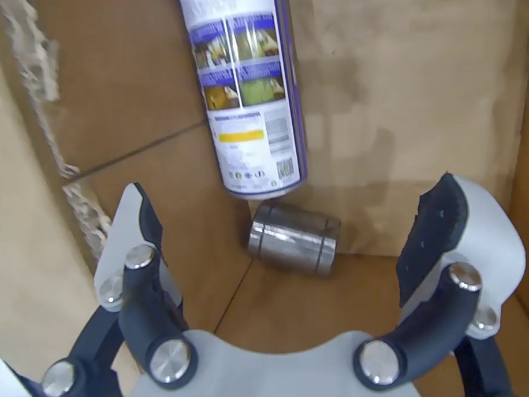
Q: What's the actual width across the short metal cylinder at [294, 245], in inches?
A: About 1.9 inches
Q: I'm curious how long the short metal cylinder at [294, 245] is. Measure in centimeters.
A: About 7.0 centimeters
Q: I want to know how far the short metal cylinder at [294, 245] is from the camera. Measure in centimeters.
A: About 21.3 centimeters
